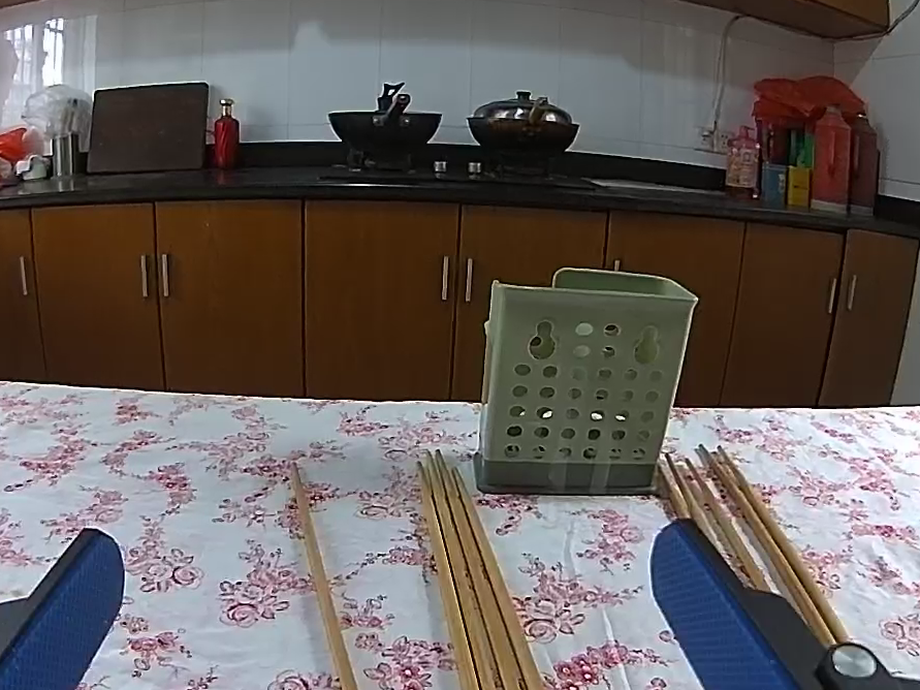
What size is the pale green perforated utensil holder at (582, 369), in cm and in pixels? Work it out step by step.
Real size ≈ 15.3 cm
Edges: (576, 493), (595, 269)
Size in pixels = √((595 - 576)² + (493 - 269)²) = 225 px
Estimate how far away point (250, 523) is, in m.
0.37
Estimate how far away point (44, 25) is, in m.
1.83
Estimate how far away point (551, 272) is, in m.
1.53
